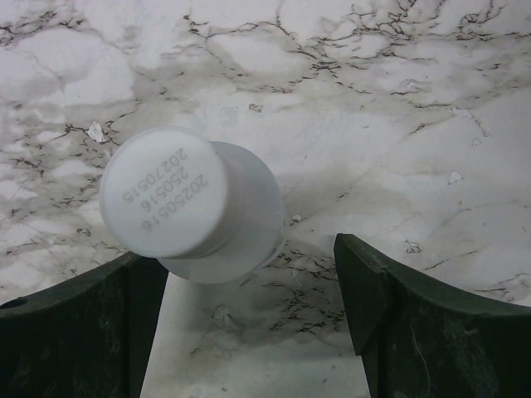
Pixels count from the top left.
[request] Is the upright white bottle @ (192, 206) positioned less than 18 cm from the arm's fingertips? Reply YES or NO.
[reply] YES
